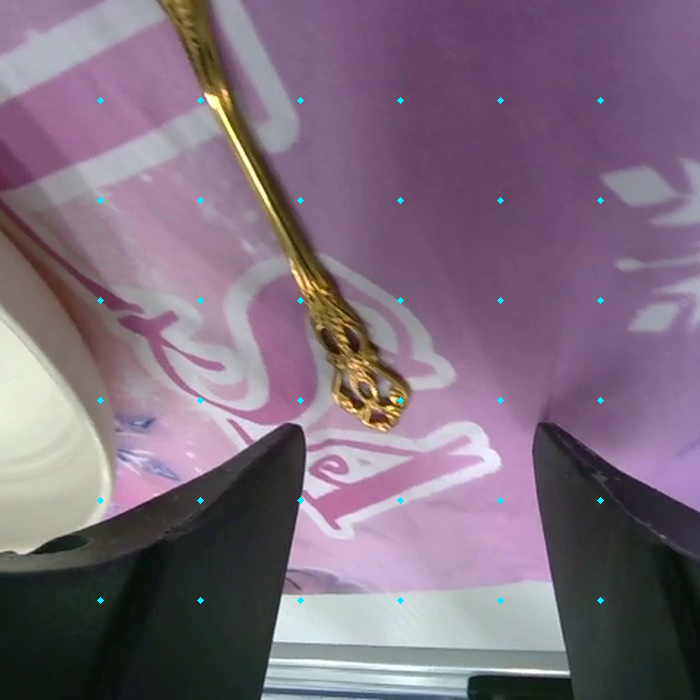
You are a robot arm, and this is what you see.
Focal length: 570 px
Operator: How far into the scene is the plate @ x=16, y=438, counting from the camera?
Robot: 18.9 centimeters
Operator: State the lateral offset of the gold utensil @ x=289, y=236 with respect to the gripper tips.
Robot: Left by 2.5 centimeters
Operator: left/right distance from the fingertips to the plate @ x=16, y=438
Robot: Left by 13.5 centimeters
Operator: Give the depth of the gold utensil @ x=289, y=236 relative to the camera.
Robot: 11.4 centimeters
